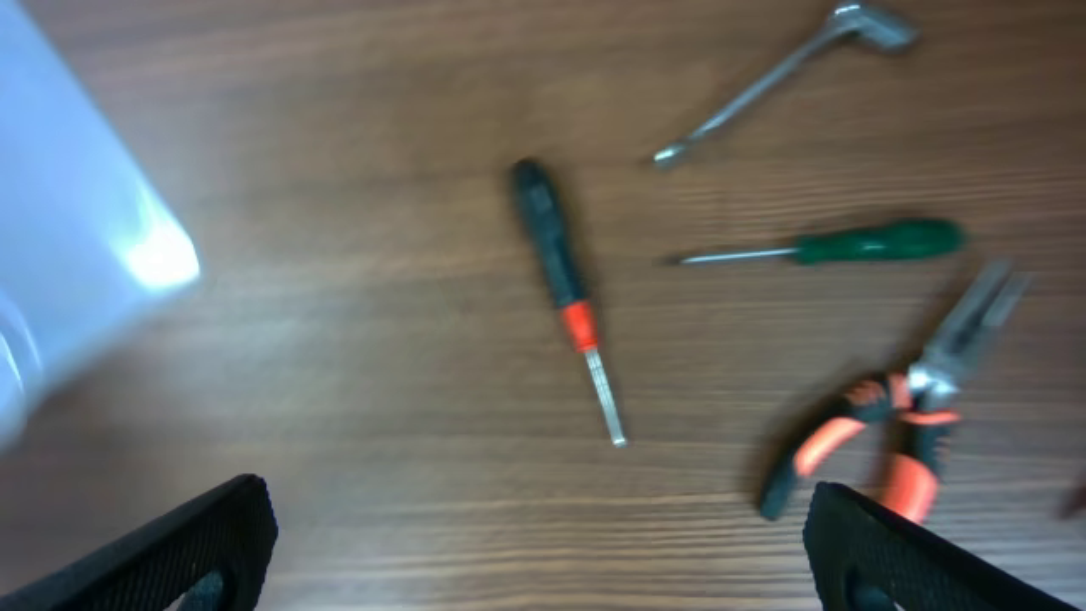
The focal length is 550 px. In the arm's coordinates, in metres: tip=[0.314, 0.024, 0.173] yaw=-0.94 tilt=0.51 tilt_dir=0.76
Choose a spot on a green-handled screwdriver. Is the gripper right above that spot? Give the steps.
Green-handled screwdriver: at (913, 238)
Where the gripper would land: (565, 399)
Error right in the picture ≈ 0.161 m
Error up in the picture ≈ 0.077 m
Picture right, in the arm's axes = (cos(yaw), sin(yaw)) = (cos(-0.94), sin(-0.94)) = (0.590, -0.808)
Picture up, in the arm's axes = (-sin(yaw), cos(yaw)) = (0.808, 0.590)
Move = error right · picture right + error up · picture up = 0.161 · (0.590, -0.808) + 0.077 · (0.808, 0.590) = (0.157, -0.085) m
Goal = tip + move = (0.314, 0.024) + (0.157, -0.085) = (0.471, -0.061) m
Distance to move = √(0.157² + (-0.085)²) = 0.179 m
Lined up (within 0.02 m)? 0.179 ≥ 0.02, so no
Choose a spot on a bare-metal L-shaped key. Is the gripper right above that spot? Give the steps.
Bare-metal L-shaped key: at (884, 26)
Where the gripper would land: (565, 399)
Error right in the picture ≈ 0.154 m
Error up in the picture ≈ 0.181 m
Picture right, in the arm's axes = (cos(yaw), sin(yaw)) = (cos(-0.94), sin(-0.94)) = (0.590, -0.808)
Picture up, in the arm's axes = (-sin(yaw), cos(yaw)) = (0.808, 0.590)
Move = error right · picture right + error up · picture up = 0.154 · (0.590, -0.808) + 0.181 · (0.808, 0.590) = (0.237, -0.018) m
Goal = tip + move = (0.314, 0.024) + (0.237, -0.018) = (0.551, 0.006) m
Distance to move = √(0.237² + (-0.018)²) = 0.238 m
Lined up (within 0.02 m)? 0.238 ≥ 0.02, so no
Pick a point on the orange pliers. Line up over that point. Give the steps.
Orange pliers: at (910, 396)
Where the gripper would land: (565, 399)
Error right in the picture ≈ 0.161 m
Error up in the picture ≈ 0.004 m
Picture right, in the arm's axes = (cos(yaw), sin(yaw)) = (cos(-0.94), sin(-0.94)) = (0.590, -0.808)
Picture up, in the arm's axes = (-sin(yaw), cos(yaw)) = (0.808, 0.590)
Move = error right · picture right + error up · picture up = 0.161 · (0.590, -0.808) + 0.004 · (0.808, 0.590) = (0.098, -0.128) m
Goal = tip + move = (0.314, 0.024) + (0.098, -0.128) = (0.412, -0.104) m
Distance to move = √(0.098² + (-0.128)²) = 0.161 m
Lined up already (within 0.02 m)? 0.161 ≥ 0.02, so no
